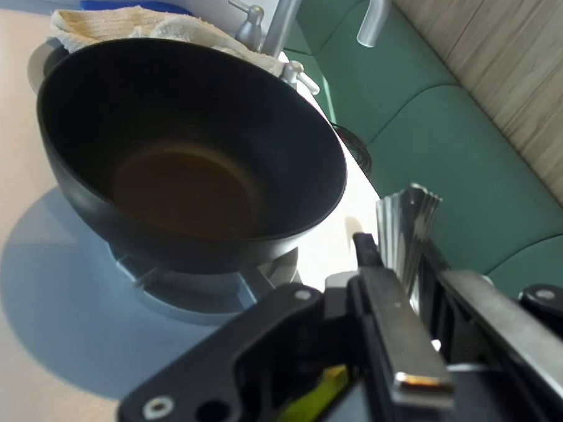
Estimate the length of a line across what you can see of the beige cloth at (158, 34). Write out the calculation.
Physical span ≈ 16.6 cm
Endpoints: (51, 22), (243, 45)
Span in the image = √((243 - 51)² + (45 - 22)²) = 193 px
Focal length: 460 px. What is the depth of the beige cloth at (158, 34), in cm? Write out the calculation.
Depth = focal length · physical span / span in the image = 460 · 16.6 / 193 = 39.6 cm
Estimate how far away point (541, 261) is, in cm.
127.2
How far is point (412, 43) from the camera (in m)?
1.92
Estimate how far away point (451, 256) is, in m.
1.50
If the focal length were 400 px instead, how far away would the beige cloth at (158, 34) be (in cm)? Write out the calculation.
Depth = focal length · physical span / span in the image = 400 · 16.6 / 193 = 34.4 cm
